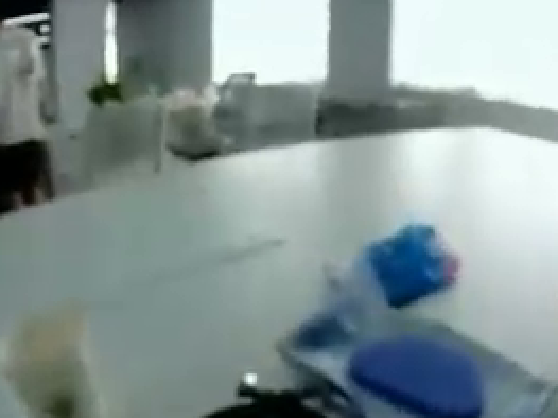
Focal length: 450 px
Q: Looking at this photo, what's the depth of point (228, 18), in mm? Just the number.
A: 4187
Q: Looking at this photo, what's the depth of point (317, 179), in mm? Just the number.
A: 943
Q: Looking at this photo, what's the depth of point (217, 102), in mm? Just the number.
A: 3187
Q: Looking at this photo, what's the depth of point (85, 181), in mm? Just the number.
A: 2091
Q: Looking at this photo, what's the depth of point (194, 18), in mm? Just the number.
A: 4610
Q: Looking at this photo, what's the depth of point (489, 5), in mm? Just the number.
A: 2170
